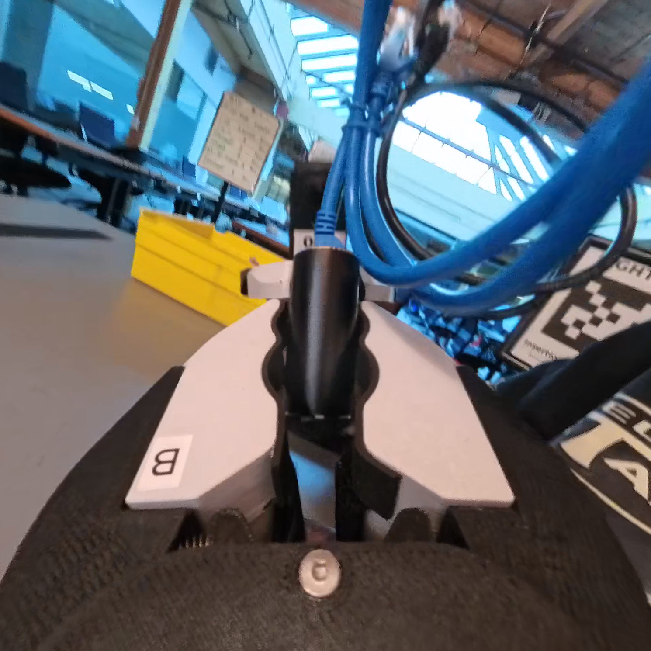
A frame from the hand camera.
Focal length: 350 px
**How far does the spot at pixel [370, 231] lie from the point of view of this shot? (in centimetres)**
11.6cm

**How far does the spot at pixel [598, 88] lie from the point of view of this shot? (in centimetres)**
360.0cm

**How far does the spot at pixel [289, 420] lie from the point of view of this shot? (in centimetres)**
11.8cm

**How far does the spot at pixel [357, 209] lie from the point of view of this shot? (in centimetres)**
12.0cm

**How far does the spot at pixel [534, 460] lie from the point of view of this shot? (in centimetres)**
6.9cm

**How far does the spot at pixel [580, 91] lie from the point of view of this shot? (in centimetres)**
364.3cm

